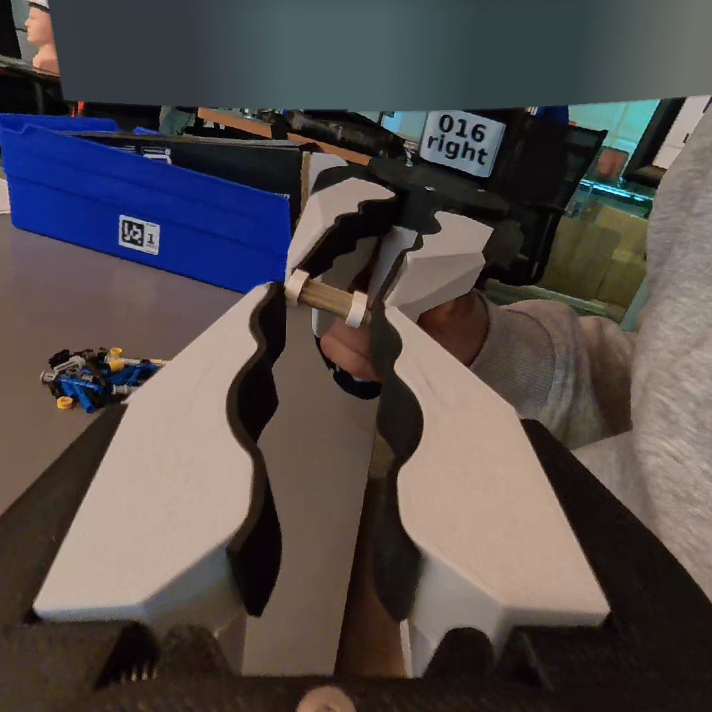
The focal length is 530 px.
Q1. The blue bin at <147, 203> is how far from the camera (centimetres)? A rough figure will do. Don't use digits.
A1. Forty-eight centimetres

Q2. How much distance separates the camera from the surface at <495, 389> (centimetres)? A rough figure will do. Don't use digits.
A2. Thirty-two centimetres

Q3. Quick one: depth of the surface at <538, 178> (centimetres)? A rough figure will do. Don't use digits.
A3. Two hundred thirty-three centimetres

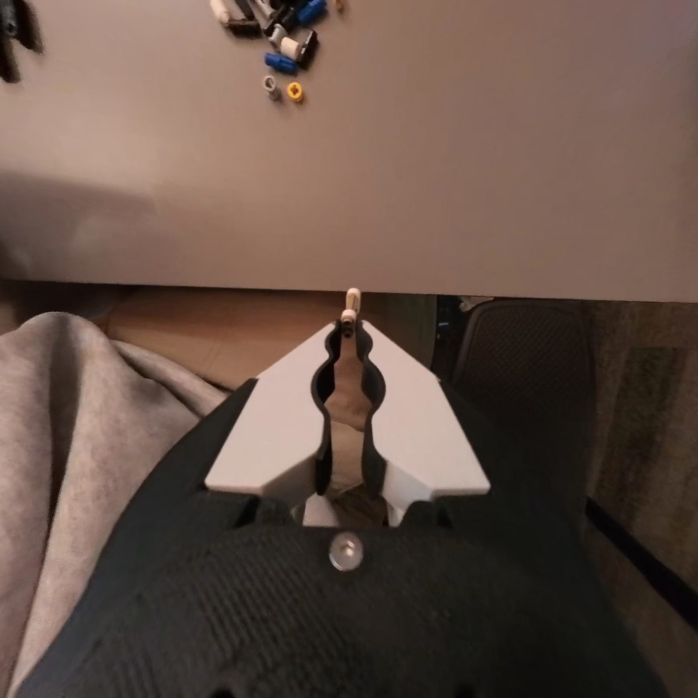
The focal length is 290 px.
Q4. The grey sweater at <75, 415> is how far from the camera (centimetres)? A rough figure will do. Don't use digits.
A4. Sixteen centimetres

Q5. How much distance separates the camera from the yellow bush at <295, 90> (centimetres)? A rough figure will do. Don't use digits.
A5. Sixteen centimetres

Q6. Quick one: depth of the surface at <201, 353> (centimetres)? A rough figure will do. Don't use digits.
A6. Twenty centimetres

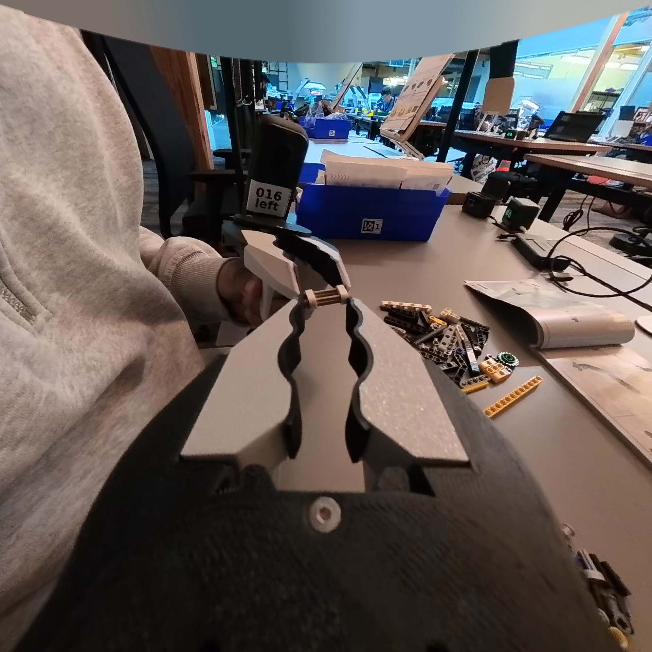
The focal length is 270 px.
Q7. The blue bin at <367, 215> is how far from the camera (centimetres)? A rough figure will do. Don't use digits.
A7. Fifty-four centimetres

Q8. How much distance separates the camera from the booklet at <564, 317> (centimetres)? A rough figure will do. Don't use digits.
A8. Thirty-three centimetres

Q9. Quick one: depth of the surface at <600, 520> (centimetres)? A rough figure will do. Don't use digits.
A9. Twenty centimetres

